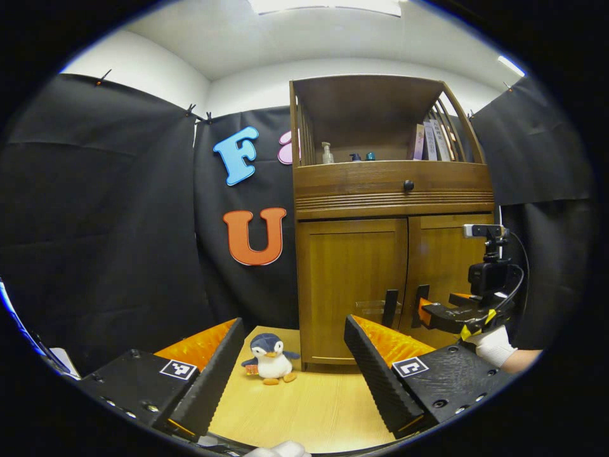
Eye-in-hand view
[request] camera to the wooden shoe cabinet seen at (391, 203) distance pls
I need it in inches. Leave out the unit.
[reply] 15.3
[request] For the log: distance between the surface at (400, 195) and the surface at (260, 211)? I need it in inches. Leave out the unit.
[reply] 26.0
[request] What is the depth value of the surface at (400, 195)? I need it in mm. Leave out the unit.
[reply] 385
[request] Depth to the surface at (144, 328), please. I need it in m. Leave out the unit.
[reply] 0.596
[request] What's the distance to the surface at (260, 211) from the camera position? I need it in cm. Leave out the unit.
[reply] 91.0
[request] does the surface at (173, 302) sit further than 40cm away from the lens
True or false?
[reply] true
